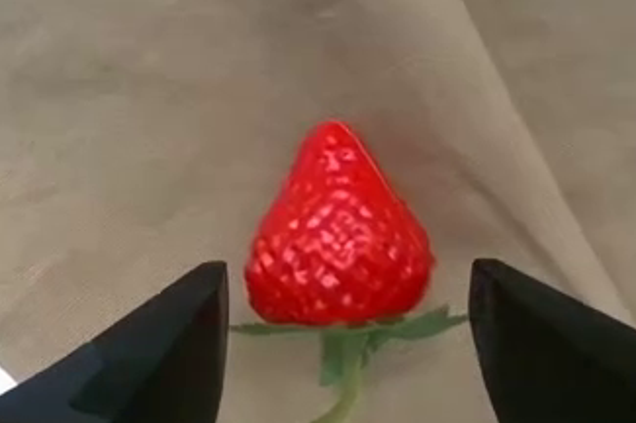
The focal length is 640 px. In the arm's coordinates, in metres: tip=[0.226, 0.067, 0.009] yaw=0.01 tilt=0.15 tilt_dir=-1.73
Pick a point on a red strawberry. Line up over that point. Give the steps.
Red strawberry: at (337, 235)
Where the gripper would land: (359, 284)
Error right in the picture ≈ -0.005 m
Error up in the picture ≈ 0.014 m
Picture right, in the arm's axes = (cos(yaw), sin(yaw)) = (cos(0.01), sin(0.01)) = (1.000, 0.010)
Picture up, in the arm's axes = (-sin(yaw), cos(yaw)) = (-0.010, 1.000)
Move = error right × picture right + error up × picture up = -0.005 × (1.000, 0.010) + 0.014 × (-0.010, 1.000) = (-0.005, 0.014) m
Target = tip + move = (0.226, 0.067) + (-0.005, 0.014) = (0.221, 0.081) m
Distance to move = √((-0.005)² + 0.014²) = 0.015 m
Lined up before moving (within 0.02 m)? 0.015 < 0.02, so yes
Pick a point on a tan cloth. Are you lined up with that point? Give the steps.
Tan cloth: at (51, 59)
Where the gripper would land: (359, 284)
Error right in the picture ≈ -0.050 m
Error up in the picture ≈ 0.036 m
Picture right, in the arm's axes = (cos(yaw), sin(yaw)) = (cos(0.01), sin(0.01)) = (1.000, 0.010)
Picture up, in the arm's axes = (-sin(yaw), cos(yaw)) = (-0.010, 1.000)
Move = error right × picture right + error up × picture up = -0.050 × (1.000, 0.010) + 0.036 × (-0.010, 1.000) = (-0.050, 0.035) m
Target = tip + move = (0.226, 0.067) + (-0.050, 0.035) = (0.176, 0.102) m
Distance to move = √((-0.050)² + 0.035²) = 0.061 m
Lined up (within 0.02 m)? 0.061 ≥ 0.02, so no
